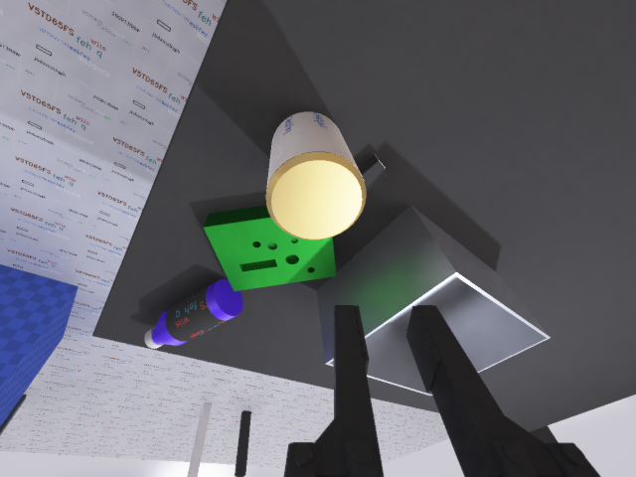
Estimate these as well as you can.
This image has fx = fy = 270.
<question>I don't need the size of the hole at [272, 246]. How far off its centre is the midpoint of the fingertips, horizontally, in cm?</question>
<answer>12.4cm</answer>
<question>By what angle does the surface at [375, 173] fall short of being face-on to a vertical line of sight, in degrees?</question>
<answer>1 degree</answer>
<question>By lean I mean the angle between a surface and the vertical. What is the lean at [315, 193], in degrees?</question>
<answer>90 degrees</answer>
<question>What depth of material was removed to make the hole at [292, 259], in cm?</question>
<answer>1.0cm</answer>
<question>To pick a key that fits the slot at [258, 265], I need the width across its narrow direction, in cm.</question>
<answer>1.3cm</answer>
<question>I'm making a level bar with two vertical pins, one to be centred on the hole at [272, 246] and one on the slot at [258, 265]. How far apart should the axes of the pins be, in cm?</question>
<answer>3.7cm</answer>
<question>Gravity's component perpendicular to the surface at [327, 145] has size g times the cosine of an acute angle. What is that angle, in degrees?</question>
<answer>90 degrees</answer>
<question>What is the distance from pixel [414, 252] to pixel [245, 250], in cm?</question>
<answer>19.5cm</answer>
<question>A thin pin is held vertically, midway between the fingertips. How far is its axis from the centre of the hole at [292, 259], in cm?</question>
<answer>13.6cm</answer>
